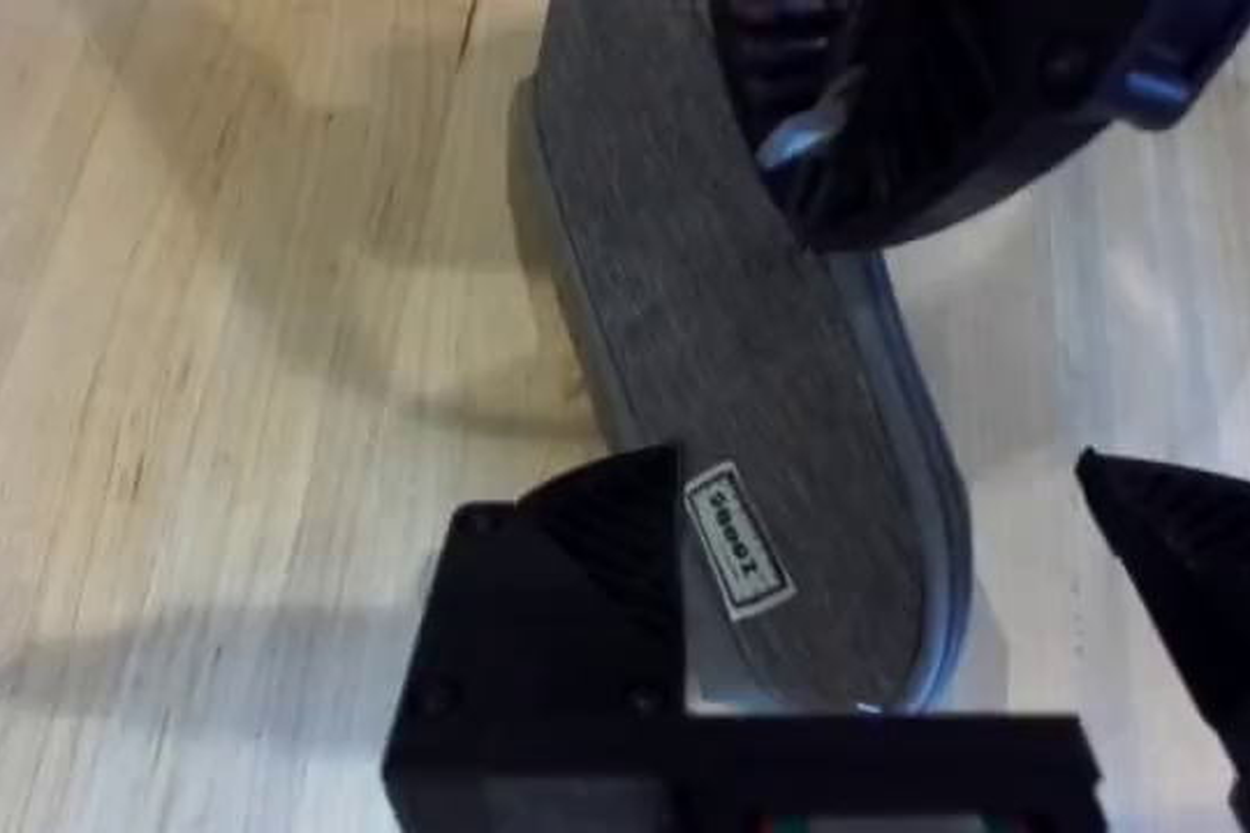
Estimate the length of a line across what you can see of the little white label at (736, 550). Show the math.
Physical size ≈ 3.8 cm
Opposite edges: (700, 475), (766, 610)
Apparent size = √((766 - 700)² + (610 - 475)²) = 150 px
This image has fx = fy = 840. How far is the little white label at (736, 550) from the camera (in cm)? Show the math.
Depth = focal length · physical size / apparent size = 840 · 3.8 / 150 = 21.3 cm
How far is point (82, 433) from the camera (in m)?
0.220
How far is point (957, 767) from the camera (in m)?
0.102
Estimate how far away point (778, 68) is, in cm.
15.7
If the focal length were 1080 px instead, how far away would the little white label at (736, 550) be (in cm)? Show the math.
Depth = focal length · physical size / apparent size = 1080 · 3.8 / 150 = 27.4 cm
